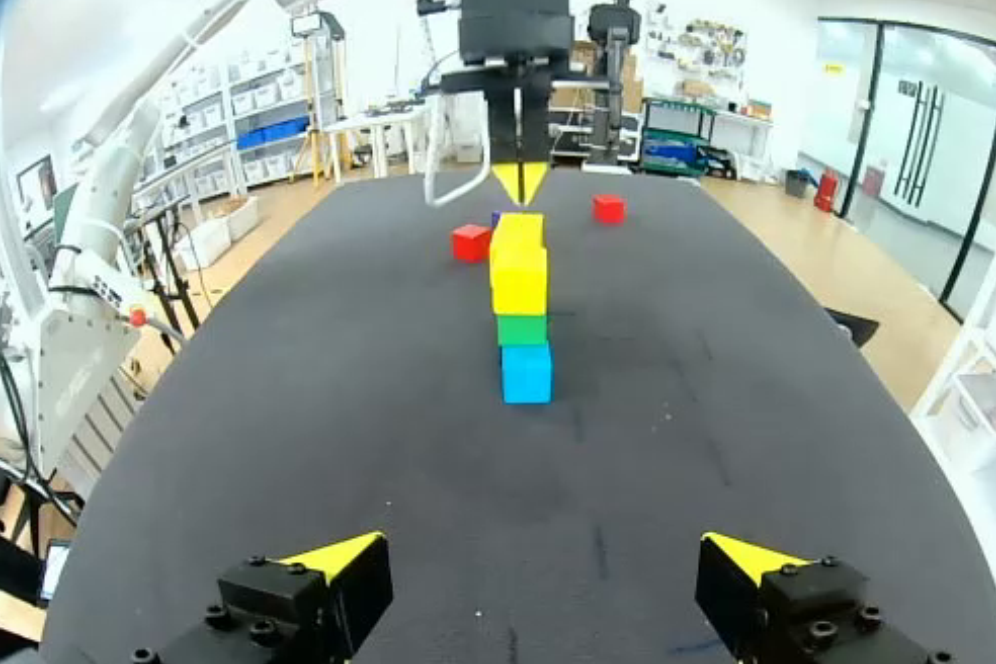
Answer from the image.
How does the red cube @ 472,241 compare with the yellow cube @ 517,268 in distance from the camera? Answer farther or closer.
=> farther
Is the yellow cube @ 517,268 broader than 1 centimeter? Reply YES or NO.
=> YES.
